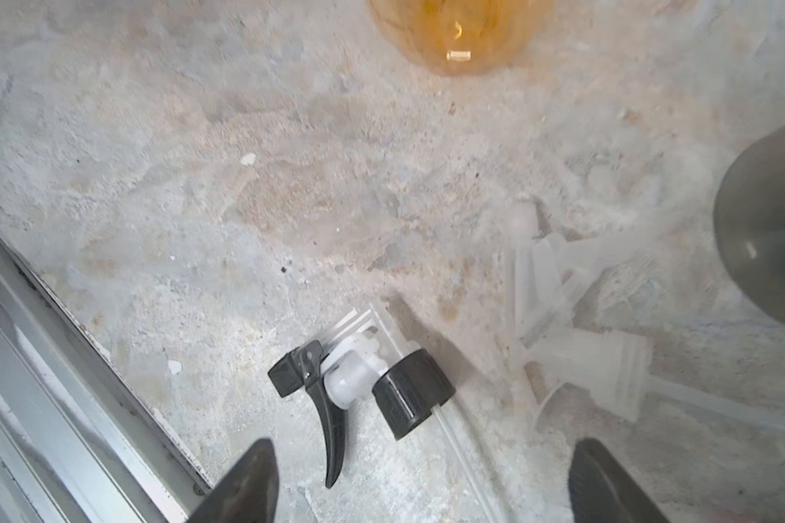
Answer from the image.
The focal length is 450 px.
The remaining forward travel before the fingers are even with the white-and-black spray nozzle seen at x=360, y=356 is 8.8 cm.
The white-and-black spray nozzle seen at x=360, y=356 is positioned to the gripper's left.
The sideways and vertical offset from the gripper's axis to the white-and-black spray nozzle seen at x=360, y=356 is 2.9 cm to the left and 5.9 cm down.
